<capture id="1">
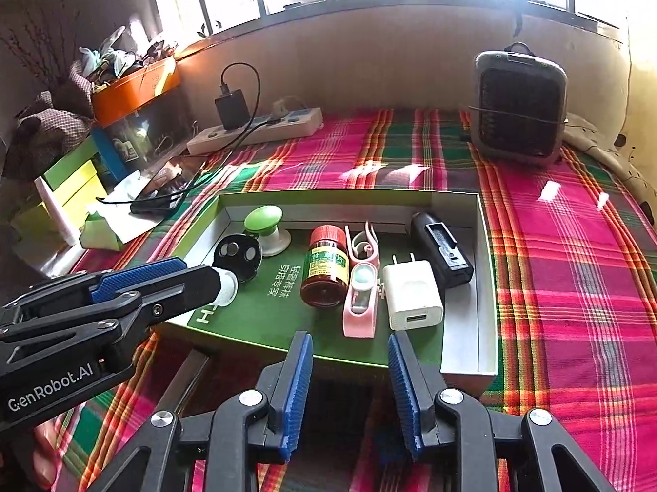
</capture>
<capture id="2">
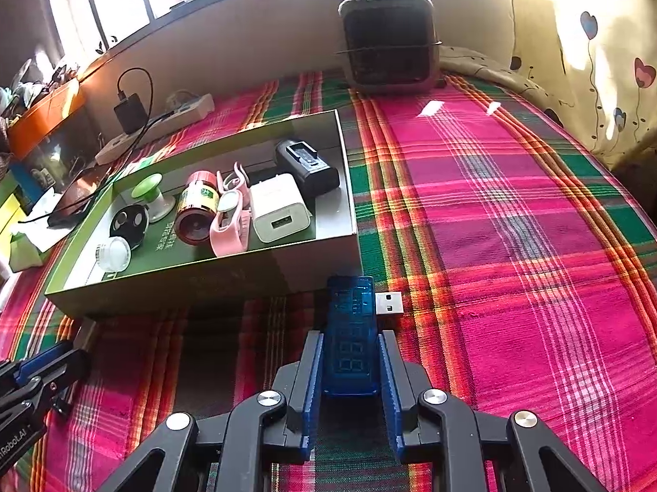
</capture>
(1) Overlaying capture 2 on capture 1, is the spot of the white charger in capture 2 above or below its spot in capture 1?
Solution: above
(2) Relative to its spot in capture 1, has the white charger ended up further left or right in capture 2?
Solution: left
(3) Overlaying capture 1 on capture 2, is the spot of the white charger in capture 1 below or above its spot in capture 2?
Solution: below
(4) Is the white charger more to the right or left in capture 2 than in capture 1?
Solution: left
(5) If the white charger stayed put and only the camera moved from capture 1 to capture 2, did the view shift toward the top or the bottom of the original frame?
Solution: the bottom
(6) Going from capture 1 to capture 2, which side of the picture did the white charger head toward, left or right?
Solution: left
